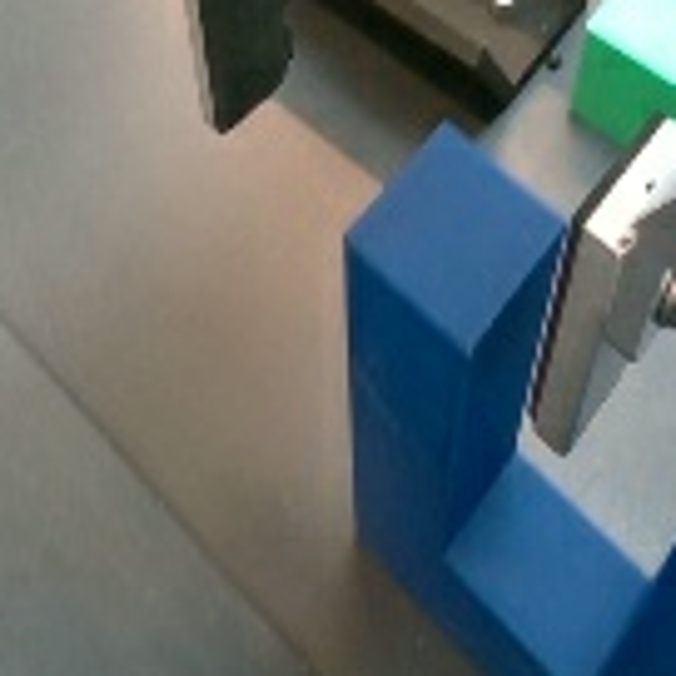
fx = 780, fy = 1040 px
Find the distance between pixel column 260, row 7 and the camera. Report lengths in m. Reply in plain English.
Pixel column 260, row 7 lies at roughly 0.16m from the camera.
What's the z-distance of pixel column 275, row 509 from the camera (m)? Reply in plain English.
The camera is separated from pixel column 275, row 509 by 0.23m.
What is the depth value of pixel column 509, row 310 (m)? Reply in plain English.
Pixel column 509, row 310 appears at a camera distance of 0.14m.
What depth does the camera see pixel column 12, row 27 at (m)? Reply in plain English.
The camera's distance to pixel column 12, row 27 comes out to 0.33m.
